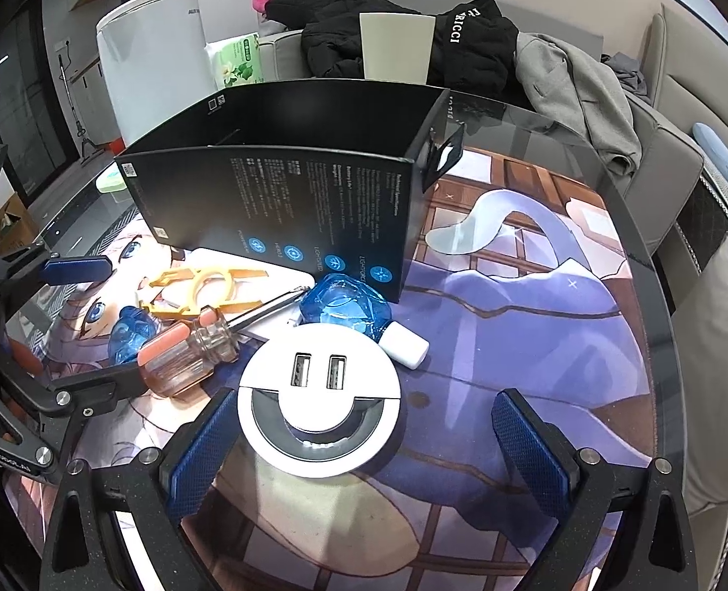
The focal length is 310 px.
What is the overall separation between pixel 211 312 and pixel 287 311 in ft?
0.114

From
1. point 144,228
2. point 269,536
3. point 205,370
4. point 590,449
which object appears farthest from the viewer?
point 144,228

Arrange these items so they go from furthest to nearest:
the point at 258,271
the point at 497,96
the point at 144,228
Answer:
the point at 497,96 > the point at 144,228 > the point at 258,271

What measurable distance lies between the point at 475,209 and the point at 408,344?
0.403 feet

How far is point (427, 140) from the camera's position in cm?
10.8

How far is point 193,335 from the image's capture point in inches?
4.22

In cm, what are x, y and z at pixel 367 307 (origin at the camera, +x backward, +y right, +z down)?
(-12.8, 0.2, 0.5)

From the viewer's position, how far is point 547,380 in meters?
0.117

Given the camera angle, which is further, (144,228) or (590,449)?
(144,228)

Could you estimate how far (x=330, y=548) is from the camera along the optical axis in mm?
80

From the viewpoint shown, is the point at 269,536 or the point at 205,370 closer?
the point at 269,536

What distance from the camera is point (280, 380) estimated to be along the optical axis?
0.338ft

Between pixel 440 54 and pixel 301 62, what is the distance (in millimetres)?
430

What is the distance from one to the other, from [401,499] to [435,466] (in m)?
0.018

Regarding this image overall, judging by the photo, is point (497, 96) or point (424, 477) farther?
point (497, 96)

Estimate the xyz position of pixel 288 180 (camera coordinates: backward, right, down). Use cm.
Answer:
(-10.7, -2.8, -4.4)

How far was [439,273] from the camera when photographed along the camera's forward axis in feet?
0.511

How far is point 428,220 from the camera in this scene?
182 millimetres

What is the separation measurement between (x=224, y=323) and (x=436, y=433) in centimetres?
9.5

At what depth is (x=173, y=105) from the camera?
0.253 meters

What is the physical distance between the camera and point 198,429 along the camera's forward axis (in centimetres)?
7.7

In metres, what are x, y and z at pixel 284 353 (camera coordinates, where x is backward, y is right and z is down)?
(-0.109, -0.030, 0.021)

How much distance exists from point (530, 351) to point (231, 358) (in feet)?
0.436
